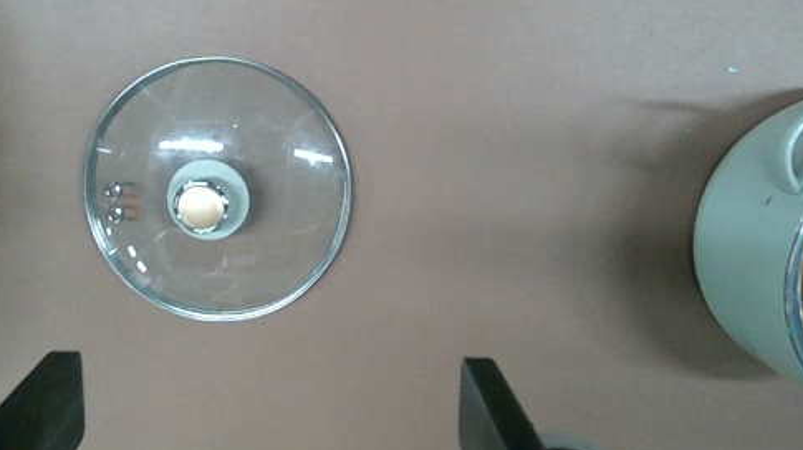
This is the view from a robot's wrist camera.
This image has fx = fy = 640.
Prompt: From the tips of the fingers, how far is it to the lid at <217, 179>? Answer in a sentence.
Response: The distance from the fingertips to the lid at <217, 179> is 0.374 metres.

